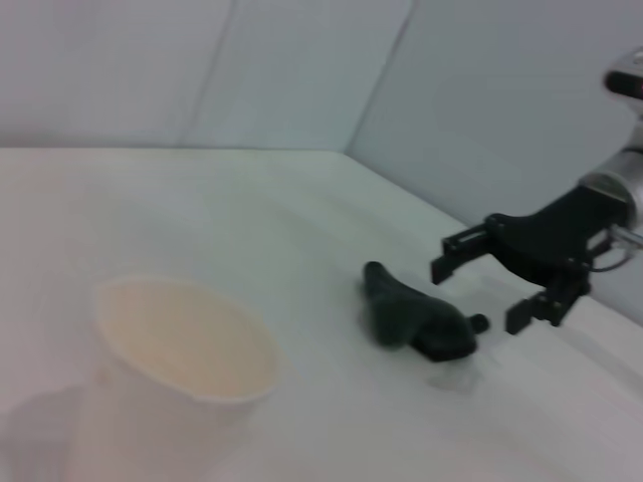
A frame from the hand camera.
Input: The spot at pixel column 453, row 260 to the spot at pixel column 337, row 50, how far (m)?
Output: 0.415 metres
Input: The spot at pixel column 149, row 271 to the spot at pixel column 443, row 22, how far (m)?
Output: 0.634 metres
Input: The spot at pixel column 457, row 87 to the spot at pixel column 583, row 213, how far (m)?
Output: 0.470 metres
Input: How much distance separates the camera from the spot at pixel column 583, row 213 (m)?
Output: 0.447 metres
Input: The spot at pixel column 579, row 428 — depth (m)?
Output: 0.481 metres
Input: depth of the spot at pixel column 149, row 271
Give it in m.
Output: 0.407 metres
